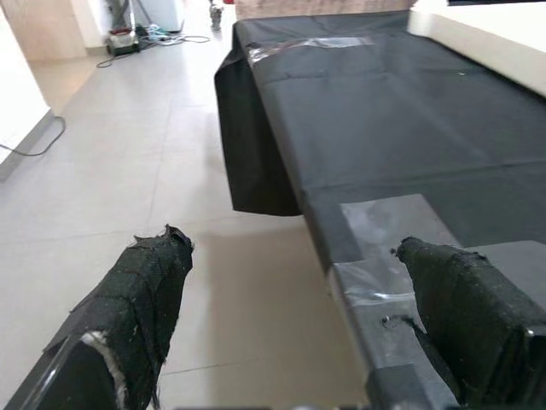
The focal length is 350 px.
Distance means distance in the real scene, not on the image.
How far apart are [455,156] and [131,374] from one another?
26.7 cm

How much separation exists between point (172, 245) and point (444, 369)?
72mm

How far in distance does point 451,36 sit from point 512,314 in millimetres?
552

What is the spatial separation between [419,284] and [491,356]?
30mm

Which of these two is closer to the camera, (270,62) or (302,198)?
(302,198)

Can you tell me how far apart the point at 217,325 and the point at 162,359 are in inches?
35.17

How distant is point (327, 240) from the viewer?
20.3 centimetres

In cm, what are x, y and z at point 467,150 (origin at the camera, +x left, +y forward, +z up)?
(-15.2, 27.0, 4.2)

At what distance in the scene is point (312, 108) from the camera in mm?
339

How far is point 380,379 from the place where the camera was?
138mm

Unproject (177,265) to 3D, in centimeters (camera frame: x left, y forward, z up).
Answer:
(2.5, 9.0, -1.6)

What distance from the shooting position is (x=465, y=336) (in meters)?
0.074

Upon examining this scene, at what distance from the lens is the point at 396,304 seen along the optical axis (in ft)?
0.533

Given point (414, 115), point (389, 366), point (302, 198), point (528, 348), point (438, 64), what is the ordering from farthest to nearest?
point (438, 64)
point (414, 115)
point (302, 198)
point (389, 366)
point (528, 348)

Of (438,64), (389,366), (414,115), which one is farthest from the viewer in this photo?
(438,64)

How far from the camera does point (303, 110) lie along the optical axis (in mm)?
334

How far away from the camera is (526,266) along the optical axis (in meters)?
0.177

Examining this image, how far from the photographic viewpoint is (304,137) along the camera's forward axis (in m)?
0.293

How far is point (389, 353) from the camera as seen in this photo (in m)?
0.144

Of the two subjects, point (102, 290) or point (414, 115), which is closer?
point (102, 290)

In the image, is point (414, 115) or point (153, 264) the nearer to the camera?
point (153, 264)

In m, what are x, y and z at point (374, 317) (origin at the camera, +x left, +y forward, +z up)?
(-0.046, 0.159, -0.052)

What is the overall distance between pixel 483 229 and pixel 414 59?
0.327 metres
